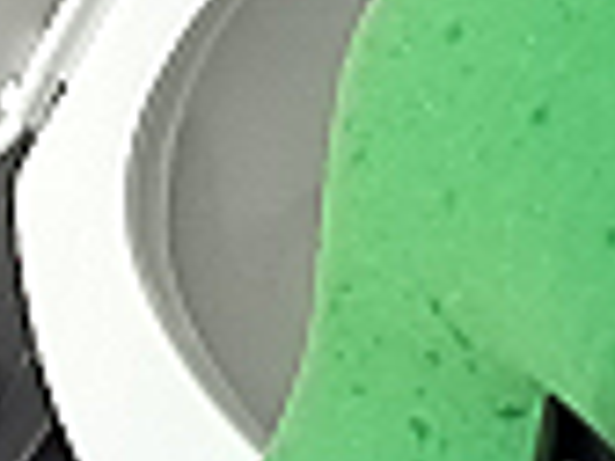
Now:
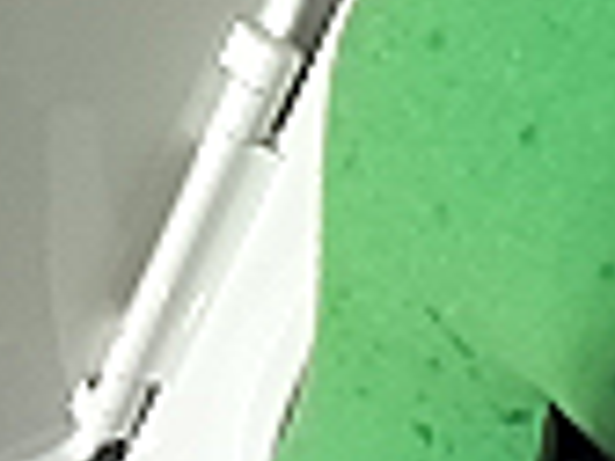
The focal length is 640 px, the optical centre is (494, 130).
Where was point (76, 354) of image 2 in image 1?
[6, 56]
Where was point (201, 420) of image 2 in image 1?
[91, 105]
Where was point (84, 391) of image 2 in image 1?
[12, 89]
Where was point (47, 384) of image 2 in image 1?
out of view
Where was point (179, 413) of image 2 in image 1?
[76, 102]
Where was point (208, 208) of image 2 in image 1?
out of view
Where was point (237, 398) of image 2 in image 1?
[118, 87]
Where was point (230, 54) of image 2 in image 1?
out of view
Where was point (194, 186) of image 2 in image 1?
out of view
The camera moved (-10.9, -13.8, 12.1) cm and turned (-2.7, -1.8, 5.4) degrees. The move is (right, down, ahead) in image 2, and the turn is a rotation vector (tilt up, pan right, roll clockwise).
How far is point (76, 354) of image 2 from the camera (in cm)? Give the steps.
Same point in image 1: (6, 56)
Lens distortion: small
With the camera's turn undone = (6, 56) rotated by (2.7, 1.8, -5.4) degrees = (29, 72)
Parallax in y = 72 − 354 = -282 px
Pixels from centre = 72 − 130 = -58 px
Depth = (focal length × move down − pixels from centre × move ahead) ÷ parallax = (640 × (-13.8) − (-58) × 12.1) ÷ (-282) = (-8832 − (-701.8)) ÷ (-282) = -8130.2 ÷ (-282) = 28.8 cm
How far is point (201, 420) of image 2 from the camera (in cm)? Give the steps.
Same point in image 1: (91, 105)
Lens distortion: small
With the camera's turn undone = (91, 105) rotated by (2.7, 1.8, -5.4) degrees = (116, 112)
Parallax in y = 112 − 420 = -308 px
Pixels from centre = 112 − 130 = -18 px
Depth = (focal length × move down − pixels from centre × move ahead) ÷ parallax = (640 × (-13.8) − (-18) × 12.1) ÷ (-308) = (-8832 − (-217.8)) ÷ (-308) = -8614.2 ÷ (-308) = 28.0 cm
